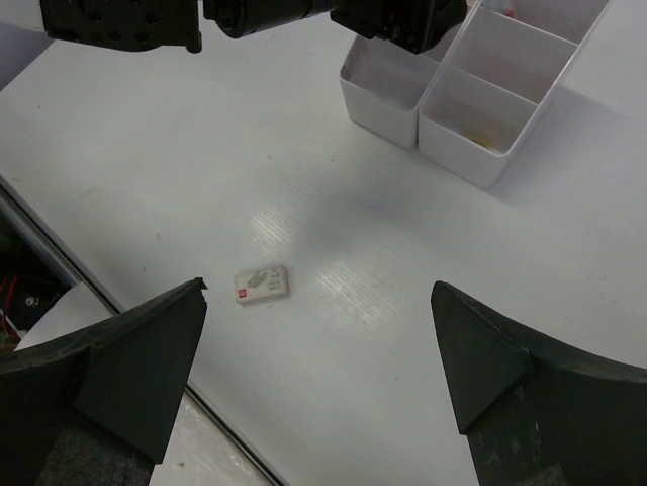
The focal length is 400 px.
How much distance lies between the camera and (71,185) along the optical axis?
511 mm

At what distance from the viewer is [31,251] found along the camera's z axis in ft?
1.574

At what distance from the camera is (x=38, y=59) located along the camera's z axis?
1.970ft

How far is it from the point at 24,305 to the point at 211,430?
0.885 feet

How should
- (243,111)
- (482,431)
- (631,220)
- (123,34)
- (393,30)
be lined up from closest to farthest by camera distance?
1. (482,431)
2. (123,34)
3. (393,30)
4. (631,220)
5. (243,111)

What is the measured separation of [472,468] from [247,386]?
324 mm

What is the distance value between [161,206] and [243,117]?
148 mm

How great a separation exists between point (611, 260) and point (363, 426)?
0.281 m

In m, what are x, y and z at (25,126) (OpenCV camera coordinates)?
(-0.438, -0.163, 0.560)

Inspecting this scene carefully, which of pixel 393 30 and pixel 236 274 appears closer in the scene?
pixel 393 30

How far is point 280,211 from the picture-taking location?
1.471 ft

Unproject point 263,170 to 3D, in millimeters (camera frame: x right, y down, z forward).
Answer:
(-81, -82, 469)

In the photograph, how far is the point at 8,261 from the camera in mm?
464

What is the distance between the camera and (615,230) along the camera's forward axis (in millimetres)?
381

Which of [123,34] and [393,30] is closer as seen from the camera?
[123,34]

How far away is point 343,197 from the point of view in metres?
0.440

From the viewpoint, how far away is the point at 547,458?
7.0cm
